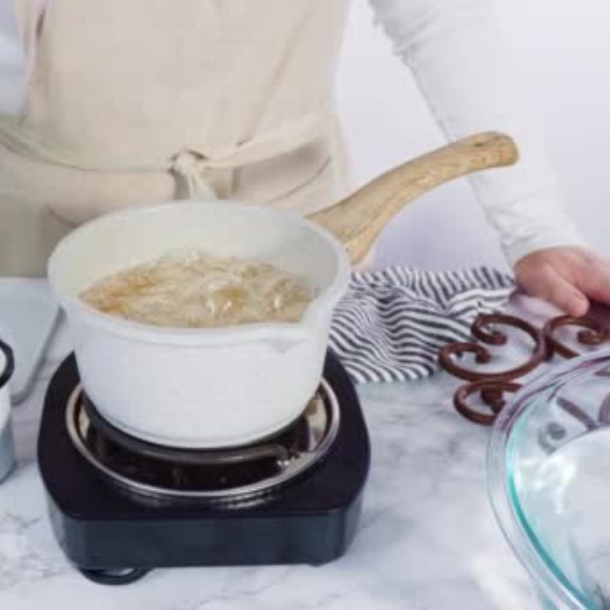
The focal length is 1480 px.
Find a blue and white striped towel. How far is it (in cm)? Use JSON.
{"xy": [411, 318], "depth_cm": 113.8}
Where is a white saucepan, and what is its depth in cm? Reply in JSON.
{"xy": [238, 355], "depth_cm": 86.5}
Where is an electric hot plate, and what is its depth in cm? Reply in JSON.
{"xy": [202, 489], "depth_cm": 90.4}
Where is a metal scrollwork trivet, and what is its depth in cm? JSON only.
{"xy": [543, 350], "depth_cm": 110.2}
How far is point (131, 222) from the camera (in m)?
0.984
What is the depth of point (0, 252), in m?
1.357
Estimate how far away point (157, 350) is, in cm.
86.3
